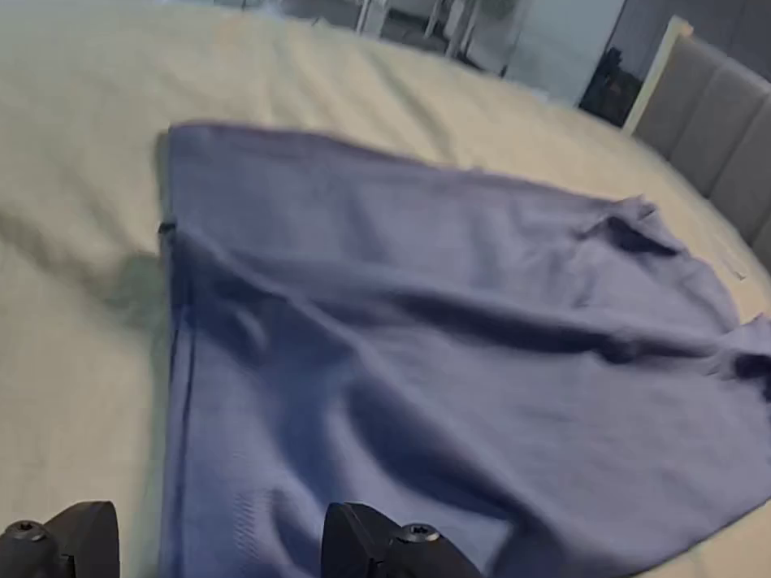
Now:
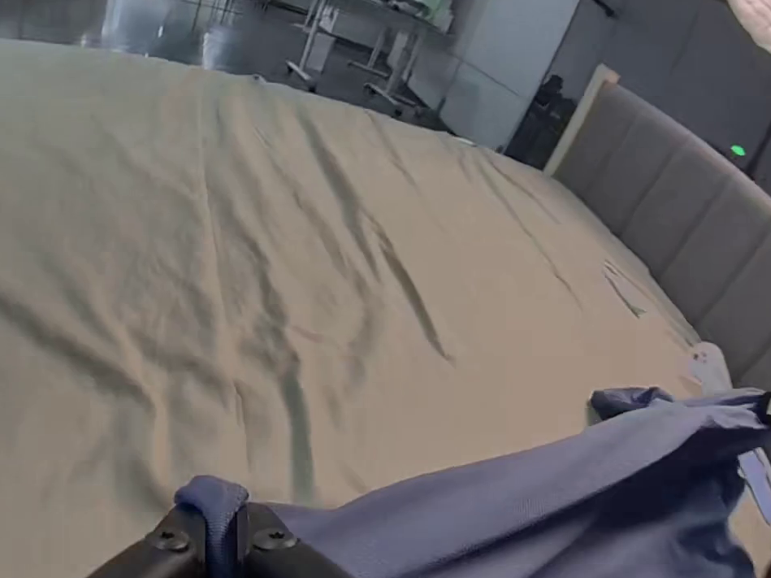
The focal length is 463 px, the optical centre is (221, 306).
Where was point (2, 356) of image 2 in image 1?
out of view
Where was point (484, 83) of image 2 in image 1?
[545, 51]
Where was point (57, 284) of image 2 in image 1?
[78, 196]
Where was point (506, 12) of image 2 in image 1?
out of view
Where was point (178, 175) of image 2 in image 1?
[236, 94]
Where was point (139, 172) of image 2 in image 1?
[189, 90]
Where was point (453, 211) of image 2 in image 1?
[547, 153]
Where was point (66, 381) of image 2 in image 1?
[77, 312]
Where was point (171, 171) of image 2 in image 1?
[228, 90]
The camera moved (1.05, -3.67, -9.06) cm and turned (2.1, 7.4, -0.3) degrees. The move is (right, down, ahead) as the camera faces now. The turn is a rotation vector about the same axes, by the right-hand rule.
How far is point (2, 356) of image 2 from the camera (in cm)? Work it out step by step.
Match in image 1: out of view, so can't triangulate
Estimated depth ≈ 26.8 cm
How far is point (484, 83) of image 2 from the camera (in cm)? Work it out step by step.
Match in image 1: (545, 51)
Lens distortion: too large to triangulate
Estimated depth ≈ 272.1 cm
